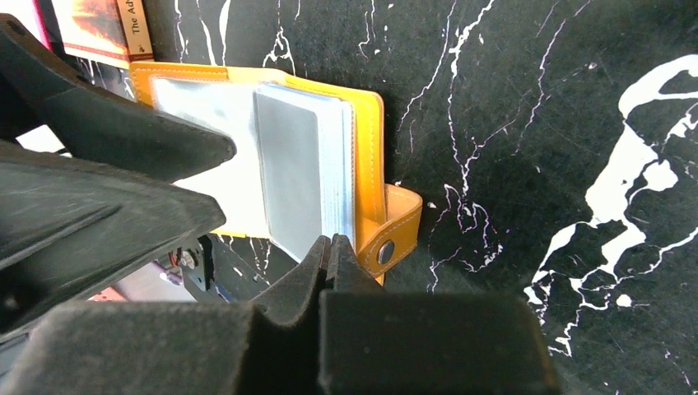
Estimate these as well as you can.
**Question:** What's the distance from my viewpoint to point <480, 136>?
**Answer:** 127 millimetres

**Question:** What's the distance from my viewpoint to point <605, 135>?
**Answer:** 103 millimetres

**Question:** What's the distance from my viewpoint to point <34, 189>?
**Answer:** 112 millimetres

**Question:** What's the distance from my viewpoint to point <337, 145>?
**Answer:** 146 millimetres

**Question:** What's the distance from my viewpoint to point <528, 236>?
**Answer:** 129 millimetres

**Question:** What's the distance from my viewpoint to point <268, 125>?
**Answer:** 177 millimetres

